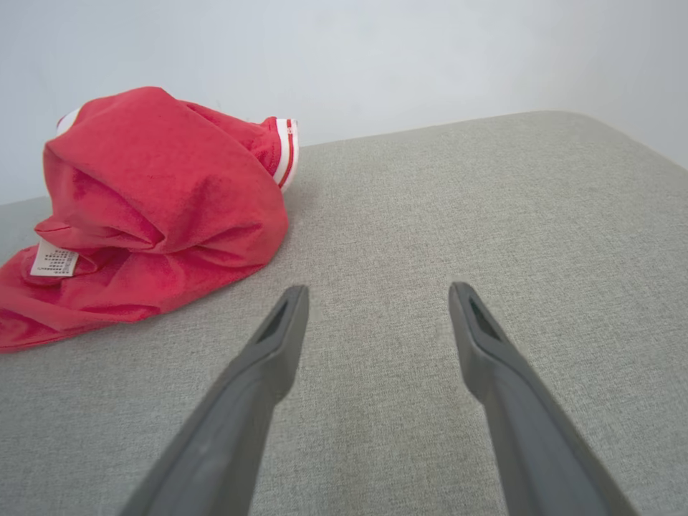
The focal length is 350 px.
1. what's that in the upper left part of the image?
a crumpled red garment
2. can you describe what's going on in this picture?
a crumpled red piece of clothing with white striped trim and a white tag is lying on a grey surface, over on the left. two grey gripper fingers reach in from the bottom, open and not holding anything. there's a plain pale wall behind it all.
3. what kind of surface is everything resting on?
a flat grey, fabric-looking surface
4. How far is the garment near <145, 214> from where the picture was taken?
Around 21.2 cm
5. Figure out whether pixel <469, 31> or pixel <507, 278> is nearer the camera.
Pixel <507, 278>
